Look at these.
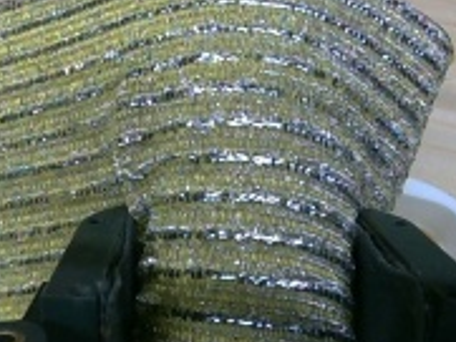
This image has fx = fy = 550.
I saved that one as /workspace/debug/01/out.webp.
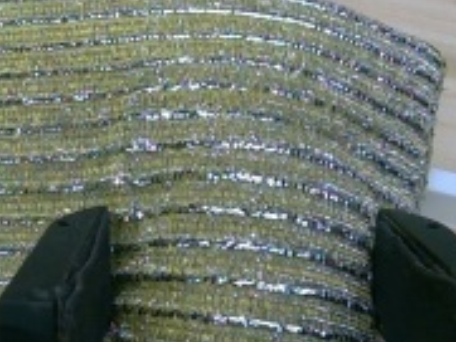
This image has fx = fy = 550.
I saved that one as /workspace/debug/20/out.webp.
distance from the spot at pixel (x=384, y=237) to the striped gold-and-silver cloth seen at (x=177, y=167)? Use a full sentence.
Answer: In the real scene, the spot at pixel (x=384, y=237) and the striped gold-and-silver cloth seen at (x=177, y=167) are separated by 1.4 inches, point to point.
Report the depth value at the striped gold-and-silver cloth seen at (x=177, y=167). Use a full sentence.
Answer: The depth of the striped gold-and-silver cloth seen at (x=177, y=167) is 3.6 inches.
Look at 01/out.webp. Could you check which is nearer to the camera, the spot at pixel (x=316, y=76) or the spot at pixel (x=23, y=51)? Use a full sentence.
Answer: Comparing the spot at pixel (x=316, y=76) with the spot at pixel (x=23, y=51), the nearer to the camera is the spot at pixel (x=316, y=76).
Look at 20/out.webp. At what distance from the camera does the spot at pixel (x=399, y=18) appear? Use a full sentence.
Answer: Along the camera's viewing axis, the spot at pixel (x=399, y=18) is 7.7 inches out.
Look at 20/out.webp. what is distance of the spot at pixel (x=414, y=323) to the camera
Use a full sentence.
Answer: Along the camera's viewing axis, the spot at pixel (x=414, y=323) is 3.2 inches out.
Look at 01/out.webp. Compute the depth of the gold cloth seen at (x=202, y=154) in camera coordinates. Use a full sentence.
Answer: The distance from the camera to the gold cloth seen at (x=202, y=154) is 3.6 inches.
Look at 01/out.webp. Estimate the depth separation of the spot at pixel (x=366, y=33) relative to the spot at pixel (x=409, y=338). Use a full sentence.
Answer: The distance from the camera to the spot at pixel (x=366, y=33) exceeds that to the spot at pixel (x=409, y=338) by 1.5 inches.
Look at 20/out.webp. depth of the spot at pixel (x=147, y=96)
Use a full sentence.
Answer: Measured from the camera, the spot at pixel (x=147, y=96) is 3.8 inches away.
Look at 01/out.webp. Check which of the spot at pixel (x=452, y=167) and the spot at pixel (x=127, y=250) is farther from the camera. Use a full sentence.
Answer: Checking the spot at pixel (x=452, y=167) against the spot at pixel (x=127, y=250), the farther from the camera turns out to be the spot at pixel (x=452, y=167).
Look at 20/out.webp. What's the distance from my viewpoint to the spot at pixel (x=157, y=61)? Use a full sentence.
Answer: The camera sees the spot at pixel (x=157, y=61) at a depth of 3.8 inches.
